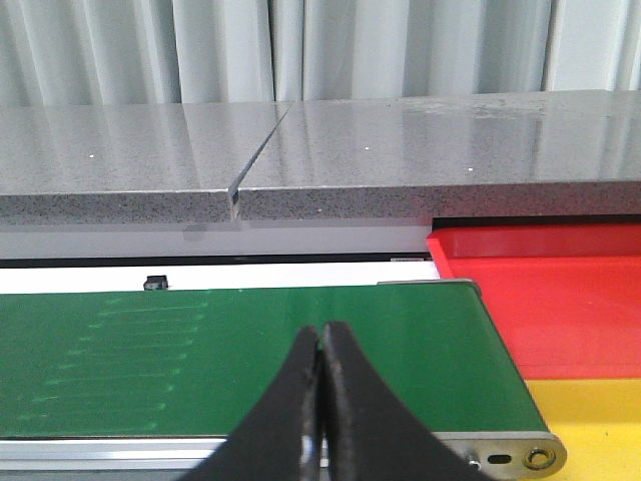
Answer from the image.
What's the z-distance of point 598,441 from the camera?
A: 11.0 cm B: 18.9 cm C: 32.4 cm D: 6.4 cm
C
distance camera point 66,220
A: 7.7 cm B: 15.0 cm C: 56.0 cm D: 28.9 cm
C
What distance separates point 388,299 from the camera?
A: 7.8 cm B: 36.9 cm C: 16.9 cm
B
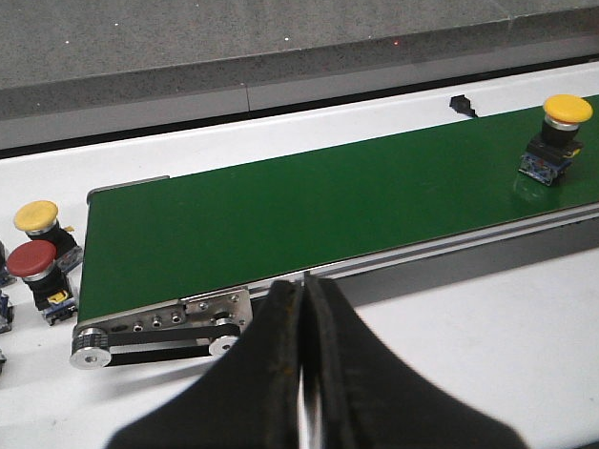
What's the z-distance of point 30,35 from the camera?
A: 34.3 cm B: 64.4 cm
B
distance camera point 128,64
A: 114.3 cm B: 57.6 cm
B
What distance separates point 449,359 from the camera?
A: 39.6 cm B: 24.4 cm
A
